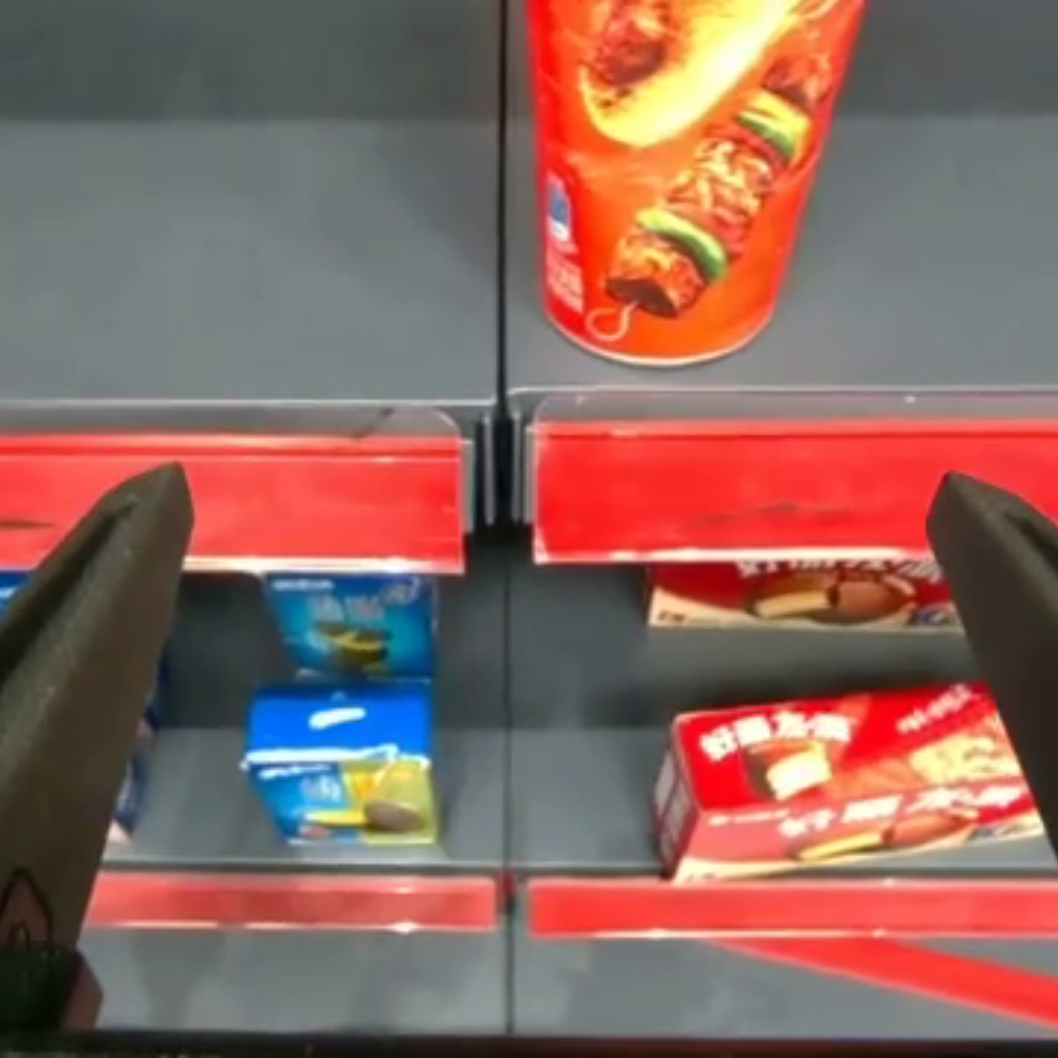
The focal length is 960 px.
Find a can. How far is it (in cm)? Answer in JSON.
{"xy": [689, 86], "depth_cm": 19.9}
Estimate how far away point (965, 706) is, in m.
0.50
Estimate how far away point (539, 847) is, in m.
0.56
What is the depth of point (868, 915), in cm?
55.9
